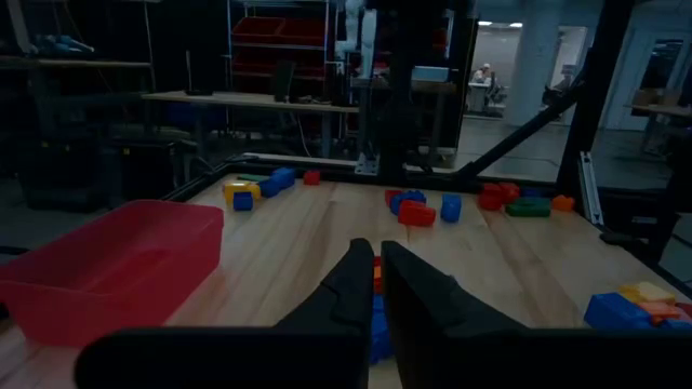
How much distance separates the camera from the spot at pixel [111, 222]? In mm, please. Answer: 407 mm from the camera.
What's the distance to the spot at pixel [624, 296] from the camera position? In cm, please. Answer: The spot at pixel [624, 296] sits about 37.4 cm away.
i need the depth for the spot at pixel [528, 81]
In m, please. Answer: 4.250 m.
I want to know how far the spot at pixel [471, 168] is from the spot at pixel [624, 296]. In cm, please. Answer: About 40.4 cm.
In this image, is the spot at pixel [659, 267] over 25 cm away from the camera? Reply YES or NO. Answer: YES
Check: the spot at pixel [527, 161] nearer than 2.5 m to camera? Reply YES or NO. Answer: NO
